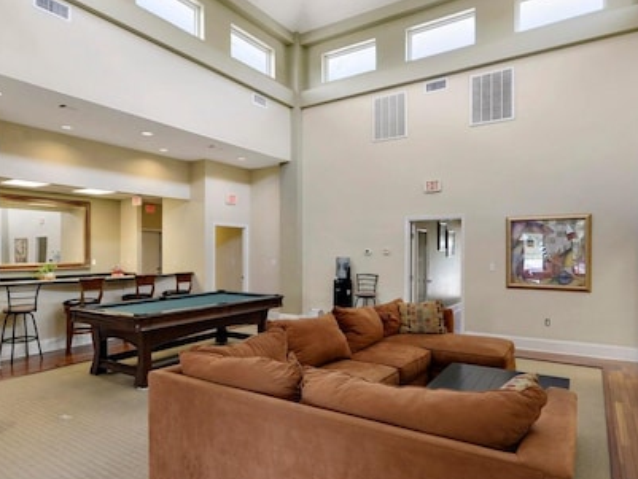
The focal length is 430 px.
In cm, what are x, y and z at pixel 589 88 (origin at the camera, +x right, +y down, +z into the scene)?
(379, -210, 610)

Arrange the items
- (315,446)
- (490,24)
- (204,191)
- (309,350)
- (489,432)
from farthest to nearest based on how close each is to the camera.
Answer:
(204,191)
(490,24)
(309,350)
(315,446)
(489,432)

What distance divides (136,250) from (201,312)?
4.57m

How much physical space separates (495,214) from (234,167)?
524 centimetres

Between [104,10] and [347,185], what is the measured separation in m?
4.64

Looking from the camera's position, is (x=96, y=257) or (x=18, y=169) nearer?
(x=18, y=169)

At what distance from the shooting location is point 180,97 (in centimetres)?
650

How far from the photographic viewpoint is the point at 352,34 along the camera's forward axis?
8461 millimetres

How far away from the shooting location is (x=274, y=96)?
838 centimetres

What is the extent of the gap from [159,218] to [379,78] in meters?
5.55

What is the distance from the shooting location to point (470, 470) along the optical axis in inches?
57.1

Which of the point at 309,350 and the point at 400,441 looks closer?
the point at 400,441

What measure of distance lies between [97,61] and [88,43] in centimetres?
20

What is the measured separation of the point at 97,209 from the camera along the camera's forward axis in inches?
348

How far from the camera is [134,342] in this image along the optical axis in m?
4.57

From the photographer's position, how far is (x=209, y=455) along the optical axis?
2186mm

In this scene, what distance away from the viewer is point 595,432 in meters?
3.43

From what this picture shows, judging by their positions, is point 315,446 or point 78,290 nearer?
point 315,446

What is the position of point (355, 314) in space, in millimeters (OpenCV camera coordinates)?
(380, 774, 4416)

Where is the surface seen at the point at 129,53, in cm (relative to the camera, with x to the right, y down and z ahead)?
(-248, -243, 584)

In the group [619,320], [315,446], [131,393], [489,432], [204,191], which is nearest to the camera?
[489,432]

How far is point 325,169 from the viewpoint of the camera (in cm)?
863

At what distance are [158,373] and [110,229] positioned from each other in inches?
296
